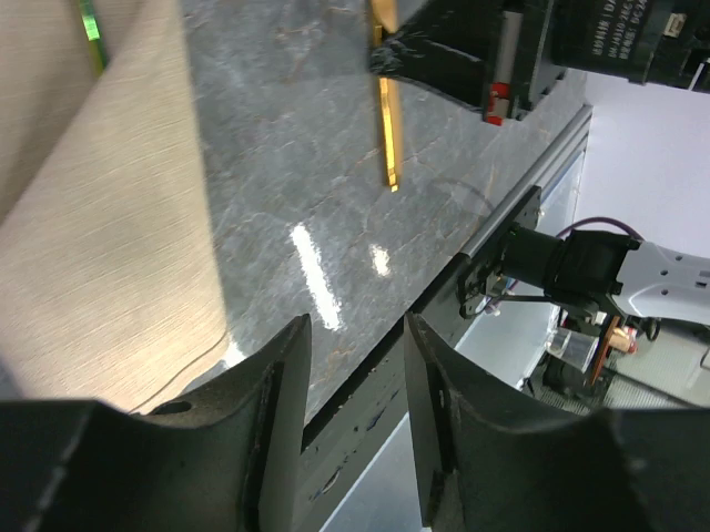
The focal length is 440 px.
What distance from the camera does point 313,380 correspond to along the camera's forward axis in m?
0.321

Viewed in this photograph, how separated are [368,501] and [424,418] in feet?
1.438

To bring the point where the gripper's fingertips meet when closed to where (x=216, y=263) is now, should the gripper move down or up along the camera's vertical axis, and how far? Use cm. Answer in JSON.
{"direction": "up", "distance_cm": 2.1}

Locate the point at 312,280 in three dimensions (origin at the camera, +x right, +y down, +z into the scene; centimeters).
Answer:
(-3.2, 0.9, 28.1)

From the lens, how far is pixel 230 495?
6.1cm

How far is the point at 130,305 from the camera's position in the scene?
16.2 centimetres

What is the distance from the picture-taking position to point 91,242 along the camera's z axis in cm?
14.3

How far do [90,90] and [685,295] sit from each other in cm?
44.8

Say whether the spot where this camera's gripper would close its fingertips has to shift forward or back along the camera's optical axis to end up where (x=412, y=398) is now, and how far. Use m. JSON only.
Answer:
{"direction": "back", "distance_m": 0.022}

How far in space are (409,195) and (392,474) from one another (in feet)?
1.128

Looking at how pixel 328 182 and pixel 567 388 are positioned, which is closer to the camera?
pixel 328 182

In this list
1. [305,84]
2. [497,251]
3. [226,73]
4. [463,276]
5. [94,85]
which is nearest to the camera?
[94,85]

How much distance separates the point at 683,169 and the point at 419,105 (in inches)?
21.41

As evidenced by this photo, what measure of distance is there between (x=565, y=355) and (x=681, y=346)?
4173 millimetres

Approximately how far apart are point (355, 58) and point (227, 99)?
8.8 centimetres

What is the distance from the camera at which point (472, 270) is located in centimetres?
47.0

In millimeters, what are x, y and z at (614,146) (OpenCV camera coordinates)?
(398, -191, 679)

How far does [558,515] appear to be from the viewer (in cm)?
4.1

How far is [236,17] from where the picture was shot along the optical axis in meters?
0.183

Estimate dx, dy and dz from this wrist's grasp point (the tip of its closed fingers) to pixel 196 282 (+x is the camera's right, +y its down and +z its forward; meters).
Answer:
(-0.068, -0.013, 0.035)

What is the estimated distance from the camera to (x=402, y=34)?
0.231 metres

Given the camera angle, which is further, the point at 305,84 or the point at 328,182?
the point at 328,182

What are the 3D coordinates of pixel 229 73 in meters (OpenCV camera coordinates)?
(-0.058, -0.085, 0.189)

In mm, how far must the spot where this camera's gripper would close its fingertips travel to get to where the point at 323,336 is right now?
166

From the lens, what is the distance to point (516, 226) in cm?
51.5

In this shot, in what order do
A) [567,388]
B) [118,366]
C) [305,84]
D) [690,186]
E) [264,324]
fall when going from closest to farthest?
[118,366], [305,84], [264,324], [690,186], [567,388]

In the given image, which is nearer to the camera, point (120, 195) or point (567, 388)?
point (120, 195)
